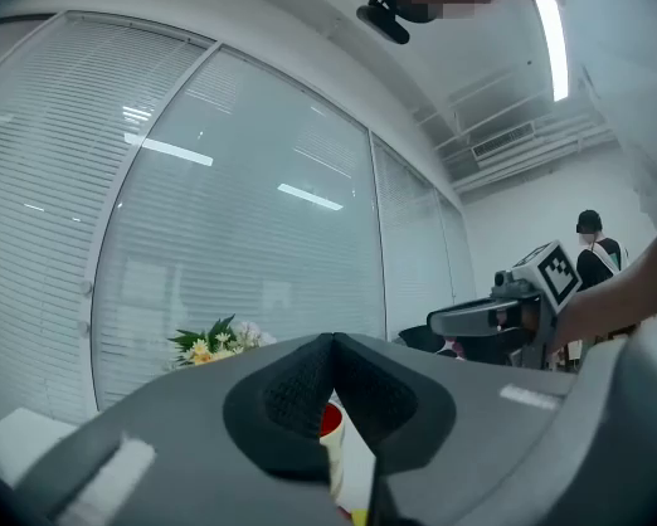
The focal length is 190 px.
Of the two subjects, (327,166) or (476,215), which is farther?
(476,215)

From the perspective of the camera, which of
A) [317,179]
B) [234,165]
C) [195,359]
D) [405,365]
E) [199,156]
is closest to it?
[405,365]

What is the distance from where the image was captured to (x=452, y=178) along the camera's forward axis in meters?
2.551

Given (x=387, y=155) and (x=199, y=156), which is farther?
(x=387, y=155)

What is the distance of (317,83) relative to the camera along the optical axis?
0.904 meters

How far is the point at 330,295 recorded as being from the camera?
29.44 inches

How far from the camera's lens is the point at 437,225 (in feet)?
5.295

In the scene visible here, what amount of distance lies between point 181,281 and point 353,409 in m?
0.549

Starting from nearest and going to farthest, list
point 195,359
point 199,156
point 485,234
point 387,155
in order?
point 195,359, point 199,156, point 387,155, point 485,234

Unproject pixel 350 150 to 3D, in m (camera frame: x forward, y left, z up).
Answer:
(0.980, -0.125, 0.654)

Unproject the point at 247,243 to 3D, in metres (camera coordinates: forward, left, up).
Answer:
(0.582, 0.260, 0.059)

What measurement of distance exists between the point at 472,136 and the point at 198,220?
3.415 metres

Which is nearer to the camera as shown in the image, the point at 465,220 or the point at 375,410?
the point at 375,410

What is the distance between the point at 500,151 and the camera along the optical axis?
1.764m

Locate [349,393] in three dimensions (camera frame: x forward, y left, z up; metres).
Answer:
(0.095, -0.011, -0.072)

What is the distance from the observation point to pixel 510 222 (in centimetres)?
200.0

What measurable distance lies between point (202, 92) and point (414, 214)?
1.469 metres

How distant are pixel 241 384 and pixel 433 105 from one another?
2.860 m

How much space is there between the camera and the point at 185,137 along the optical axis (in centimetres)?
46.9

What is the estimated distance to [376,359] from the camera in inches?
3.19

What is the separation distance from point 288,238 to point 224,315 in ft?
1.083

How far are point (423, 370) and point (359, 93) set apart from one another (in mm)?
1858

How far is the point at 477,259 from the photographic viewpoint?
7.541ft
